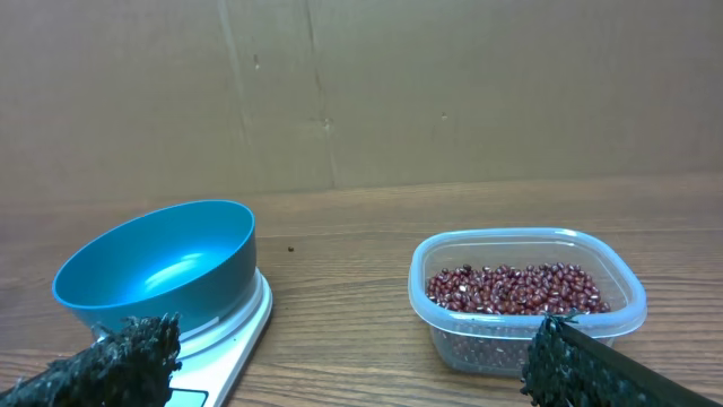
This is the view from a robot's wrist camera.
lens-to-point (147,262) distance:
15.2 in
est. distance point (237,362) to point (383,325):
5.2 in
estimated depth of point (564,166):
22.5 in
farther one between point (486,273) and point (69,388):
Point (486,273)
distance from camera to point (383,325):
13.5 in
point (564,166)–point (486,273) distance:
13.5 in
